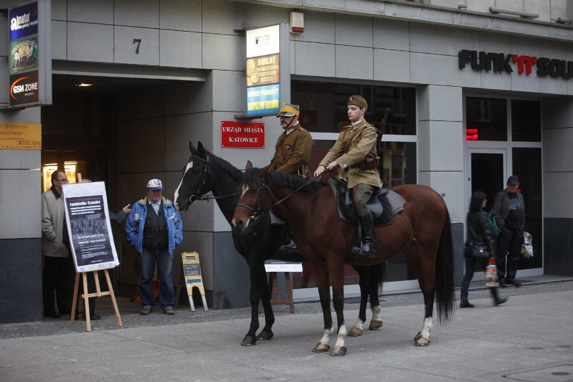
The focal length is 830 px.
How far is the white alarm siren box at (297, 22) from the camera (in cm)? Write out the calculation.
Endpoints: (297, 10), (296, 33)
Actual span ~ 37.6 cm
Span in the image = sqrt((297 - 296)**2 + (33 - 10)**2) = 23 px
Distance from the camera = focal length * actual span / span in the image = 830 * 37.6 / 23 = 1356.9 cm
